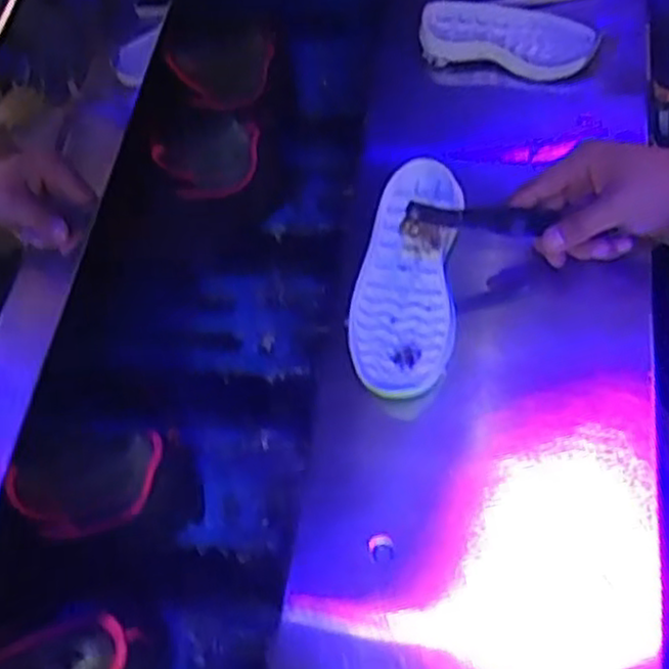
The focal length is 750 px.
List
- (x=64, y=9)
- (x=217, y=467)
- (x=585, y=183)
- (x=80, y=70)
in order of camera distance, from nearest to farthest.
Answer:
(x=585, y=183), (x=217, y=467), (x=80, y=70), (x=64, y=9)

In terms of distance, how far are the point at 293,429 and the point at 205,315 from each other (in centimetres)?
14.2

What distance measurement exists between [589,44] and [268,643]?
561mm

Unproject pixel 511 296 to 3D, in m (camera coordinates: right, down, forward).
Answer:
(0.152, -0.033, 0.631)

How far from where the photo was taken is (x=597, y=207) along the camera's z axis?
0.514 m

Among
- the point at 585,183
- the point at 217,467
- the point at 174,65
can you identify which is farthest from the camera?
the point at 174,65

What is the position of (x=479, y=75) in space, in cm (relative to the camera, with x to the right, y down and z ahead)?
(13.6, -24.3, 69.3)

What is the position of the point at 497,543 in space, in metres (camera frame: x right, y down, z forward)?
(0.190, 0.243, 0.862)

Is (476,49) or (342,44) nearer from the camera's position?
(476,49)

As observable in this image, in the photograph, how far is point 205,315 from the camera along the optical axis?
682 millimetres

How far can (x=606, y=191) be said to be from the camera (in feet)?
1.691

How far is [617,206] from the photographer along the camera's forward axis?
505 mm

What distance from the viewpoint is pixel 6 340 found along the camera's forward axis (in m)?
0.624

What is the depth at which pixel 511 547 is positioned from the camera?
2.739ft

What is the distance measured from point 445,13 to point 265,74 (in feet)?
0.584

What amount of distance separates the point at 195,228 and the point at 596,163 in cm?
35.7

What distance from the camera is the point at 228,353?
0.653 meters

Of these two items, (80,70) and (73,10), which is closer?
(80,70)

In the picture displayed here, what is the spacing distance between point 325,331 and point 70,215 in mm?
233

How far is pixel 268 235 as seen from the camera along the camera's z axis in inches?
27.55

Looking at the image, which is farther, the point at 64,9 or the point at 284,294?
the point at 64,9

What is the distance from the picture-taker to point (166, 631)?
1.817 feet

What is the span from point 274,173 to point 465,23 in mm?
227
